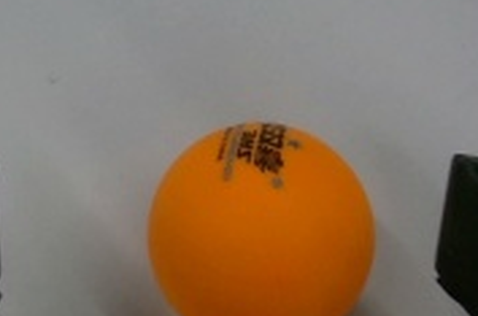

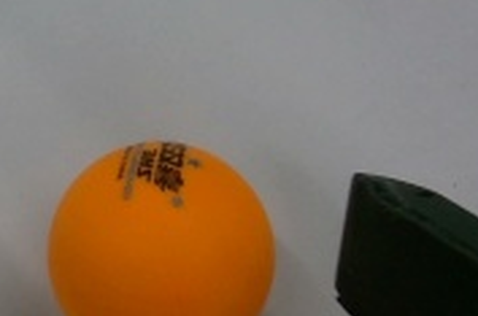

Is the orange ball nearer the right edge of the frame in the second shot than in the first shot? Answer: no
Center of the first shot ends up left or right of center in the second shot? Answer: left
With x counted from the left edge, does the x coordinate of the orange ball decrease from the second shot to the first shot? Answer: no
